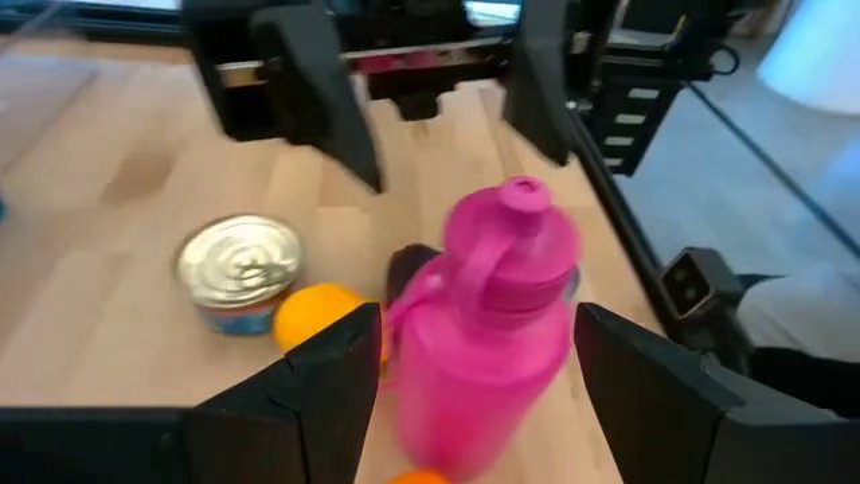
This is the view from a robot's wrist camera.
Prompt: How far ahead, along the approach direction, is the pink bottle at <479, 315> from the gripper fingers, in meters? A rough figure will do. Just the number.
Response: 0.04

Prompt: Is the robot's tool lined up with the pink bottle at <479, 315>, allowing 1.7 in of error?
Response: yes

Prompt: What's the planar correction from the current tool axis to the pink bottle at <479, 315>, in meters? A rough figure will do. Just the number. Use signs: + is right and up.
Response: 0.01, -0.02

